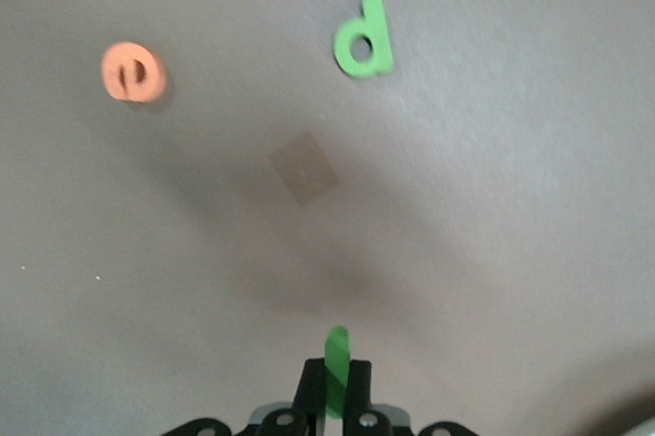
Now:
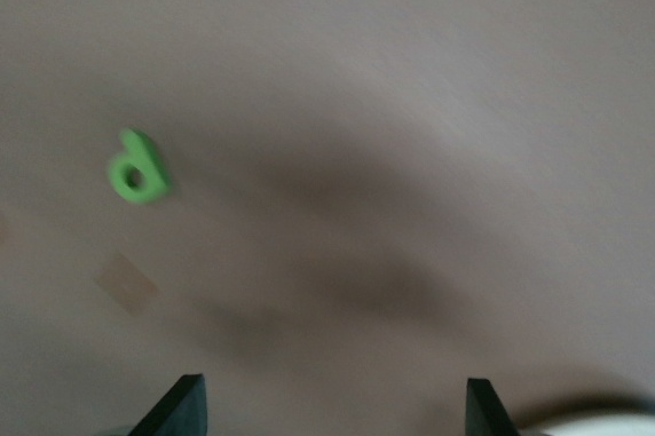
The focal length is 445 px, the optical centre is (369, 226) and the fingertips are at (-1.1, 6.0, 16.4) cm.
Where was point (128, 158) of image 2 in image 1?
[363, 25]
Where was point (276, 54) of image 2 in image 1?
out of view
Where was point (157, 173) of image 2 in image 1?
[388, 46]
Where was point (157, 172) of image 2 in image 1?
[388, 45]
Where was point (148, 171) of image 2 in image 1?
[379, 43]
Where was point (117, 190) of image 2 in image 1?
[338, 59]
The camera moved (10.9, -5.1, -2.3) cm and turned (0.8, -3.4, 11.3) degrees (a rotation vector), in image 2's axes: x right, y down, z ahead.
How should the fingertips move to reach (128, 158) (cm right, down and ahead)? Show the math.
Match in image 1: (363, 25)
Lens distortion: small
Without the rotation = (363, 25) rotated by (-0.8, 3.4, -11.3) degrees = (351, 35)
Shift in x = 351 - 128 = 223 px
Pixels from centre = 351 - 369 = -18 px
Depth = (focal length * move right - pixels from centre * move ahead) / shift = (445 * 10.9 - (-18) * (-2.3)) / 223 = (4850.5 - 41.4) / 223 = 4809.1 / 223 = 21.6 cm
Right of the camera = (x - centre x) * depth / focal length = (128 - 369) * 21.6 / 445 = -11.7 cm
Down from the camera = (y - centre y) * depth / focal length = (158 - 226) * 21.6 / 445 = -3.3 cm
From the fingertips = (right, down, depth) - fingertips = (-11.7, -3.3, 21.6) - (-1.1, 6.0, 16.4) = (-10.6, -9.3, 5.2) cm
Is that point where the fingertips would close? no
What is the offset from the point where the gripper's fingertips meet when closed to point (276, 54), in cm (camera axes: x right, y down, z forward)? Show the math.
Match in image 1: out of view, so can't triangulate
Estimated depth ≈ 20.9 cm
Right of the camera = (x - centre x) * depth / focal length = (276 - 369) * 20.9 / 445 = -4.4 cm
Down from the camera = (y - centre y) * depth / focal length = (54 - 226) * 20.9 / 445 = -8.1 cm
From the fingertips = (right, down, depth) - fingertips = (-4.4, -8.1, 20.9) - (-1.1, 6.0, 16.4) = (-3.3, -14.1, 4.5) cm
Is that point where the fingertips would close? no
